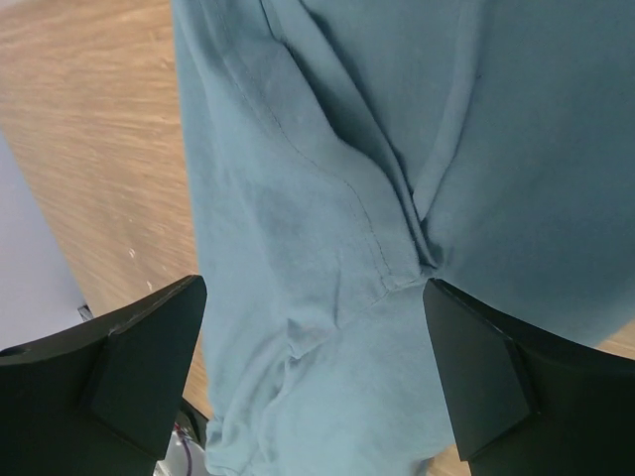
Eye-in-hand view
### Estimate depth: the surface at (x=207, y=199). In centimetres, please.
26.3 centimetres

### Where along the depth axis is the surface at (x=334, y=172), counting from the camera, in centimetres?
17.1 centimetres

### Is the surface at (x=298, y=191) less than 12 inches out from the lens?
yes

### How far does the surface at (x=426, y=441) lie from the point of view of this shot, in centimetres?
22.8 centimetres

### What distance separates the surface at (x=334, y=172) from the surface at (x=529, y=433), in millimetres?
121 millimetres

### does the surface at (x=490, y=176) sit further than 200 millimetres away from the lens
no

